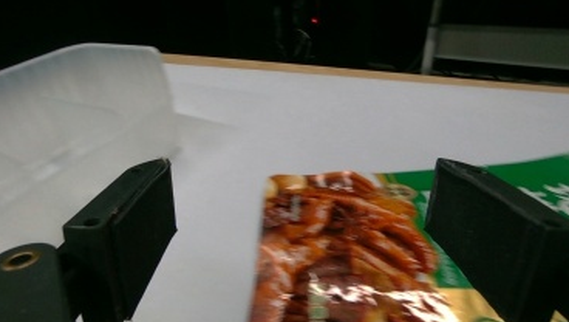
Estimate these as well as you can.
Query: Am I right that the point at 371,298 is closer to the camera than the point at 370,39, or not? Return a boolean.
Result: true
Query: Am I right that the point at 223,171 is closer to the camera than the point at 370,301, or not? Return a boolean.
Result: false
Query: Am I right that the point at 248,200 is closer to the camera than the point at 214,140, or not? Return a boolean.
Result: true
